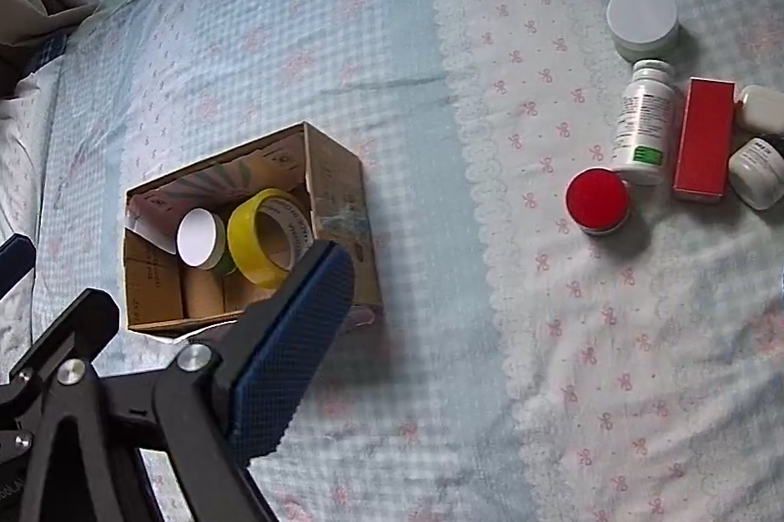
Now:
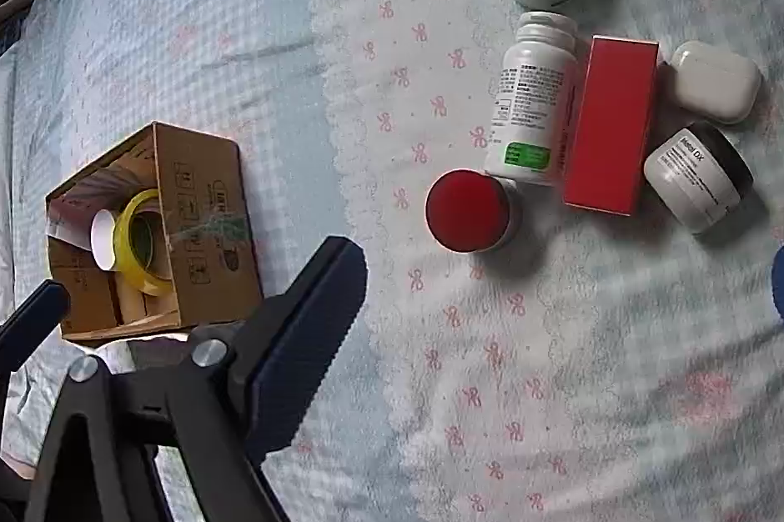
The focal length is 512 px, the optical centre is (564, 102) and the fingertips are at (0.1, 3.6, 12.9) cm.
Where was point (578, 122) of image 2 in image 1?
[682, 134]
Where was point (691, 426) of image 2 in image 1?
[767, 359]
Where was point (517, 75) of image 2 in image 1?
[640, 101]
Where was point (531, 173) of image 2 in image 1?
[652, 168]
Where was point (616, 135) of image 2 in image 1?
[710, 141]
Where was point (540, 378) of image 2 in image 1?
[648, 333]
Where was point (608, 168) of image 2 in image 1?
[705, 164]
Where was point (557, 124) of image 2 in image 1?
[666, 136]
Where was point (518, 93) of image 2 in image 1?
[641, 113]
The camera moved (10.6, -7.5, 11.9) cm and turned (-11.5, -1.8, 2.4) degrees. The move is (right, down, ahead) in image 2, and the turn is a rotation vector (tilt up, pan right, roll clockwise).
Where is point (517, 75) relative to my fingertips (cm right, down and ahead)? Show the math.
Match in image 1: (640, 101)
Lens distortion: small
Without the rotation = (640, 101) rotated by (11.5, 1.8, -2.4) degrees = (656, -7)
Disparity in x = 656 - 517 = 139 px
Pixels from centre = 656 - 564 = 92 px
Depth = (focal length * move right - pixels from centre * move ahead) / disparity = (512 * 10.6 - 92 * 11.9) / 139 = (5427.2 - 1094.8) / 139 = 4332.4 / 139 = 31.2 cm
Right of the camera = (x - centre x) * depth / focal length = (517 - 564) * 31.2 / 512 = -2.9 cm
Down from the camera = (y - centre y) * depth / focal length = (75 - 102) * 31.2 / 512 = -1.6 cm
From the fingertips = (right, down, depth) - fingertips = (-2.9, -1.6, 31.2) - (0.1, 3.6, 12.9) = (-3.0, -5.2, 18.3) cm
Is that point where the fingertips would close? no
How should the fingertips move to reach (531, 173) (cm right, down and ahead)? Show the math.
Match in image 1: (652, 168)
Lens distortion: small
Without the rotation = (652, 168) rotated by (11.5, 1.8, -2.4) degrees = (669, 61)
Disparity in x = 669 - 531 = 138 px
Pixels from centre = 669 - 564 = 105 px
Depth = (focal length * move right - pixels from centre * move ahead) / disparity = (512 * 10.6 - 105 * 11.9) / 138 = (5427.2 - 1249.5) / 138 = 4177.7 / 138 = 30.3 cm
Right of the camera = (x - centre x) * depth / focal length = (531 - 564) * 30.3 / 512 = -2.0 cm
Down from the camera = (y - centre y) * depth / focal length = (173 - 102) * 30.3 / 512 = 4.2 cm
From the fingertips = (right, down, depth) - fingertips = (-2.0, 4.2, 30.3) - (0.1, 3.6, 12.9) = (-2.1, 0.6, 17.4) cm
Is that point where the fingertips would close? no
